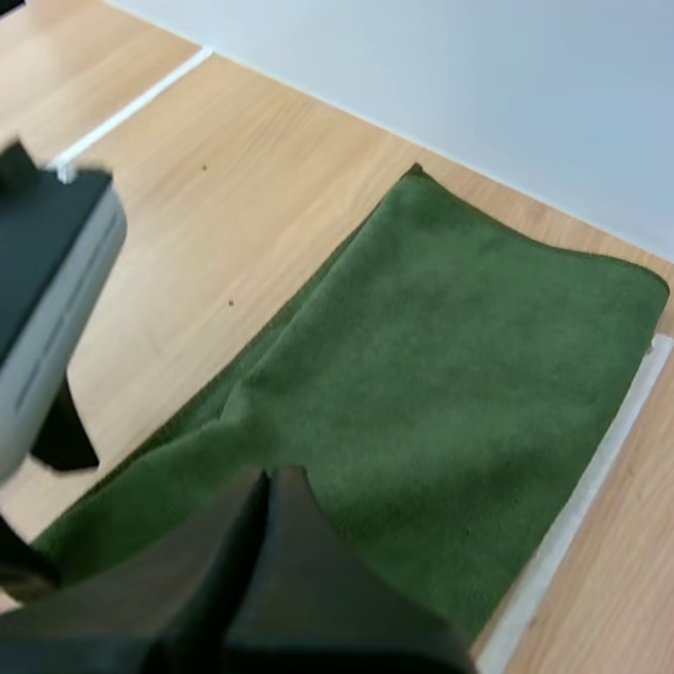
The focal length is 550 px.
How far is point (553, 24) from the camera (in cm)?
29.6
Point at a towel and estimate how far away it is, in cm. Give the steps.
Location: (471, 365)
Opposite edges: (264, 330), (513, 581)
Size in the image = sqrt((513 - 264)**2 + (581 - 330)**2) = 354 px
Physical size ~ 19.7 cm
Depth = focal length * physical size / size in the image = 550 * 19.7 / 354 = 30.6 cm
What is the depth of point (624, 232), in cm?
36.9
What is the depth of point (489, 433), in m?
0.30
